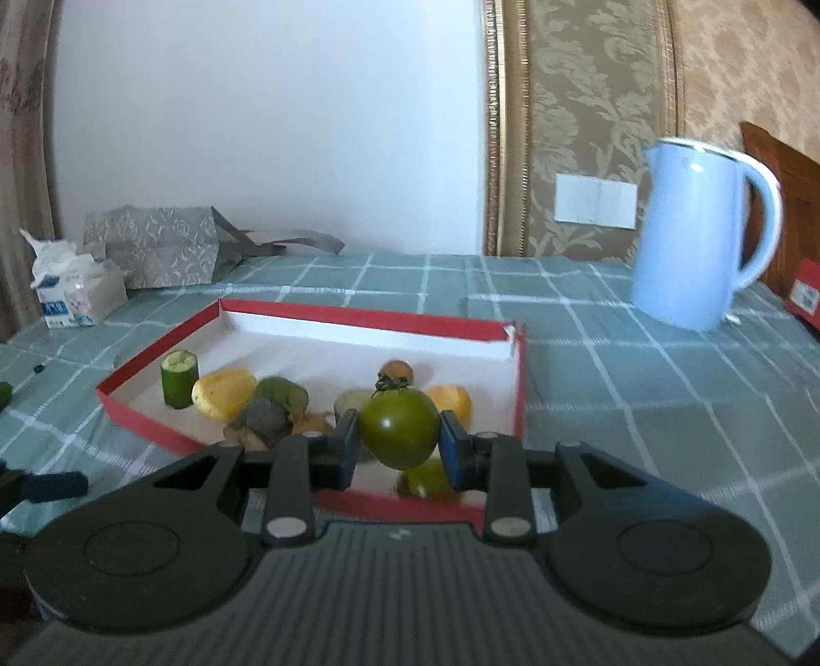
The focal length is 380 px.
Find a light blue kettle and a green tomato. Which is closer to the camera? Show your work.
Light blue kettle: at (691, 236), depth ~ 35.5 cm
Green tomato: at (398, 428), depth ~ 12.5 cm
Compare the depths: 12.5 < 35.5
Answer: green tomato
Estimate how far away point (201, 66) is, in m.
0.641
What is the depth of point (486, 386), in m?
0.298
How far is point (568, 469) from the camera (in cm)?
7.3
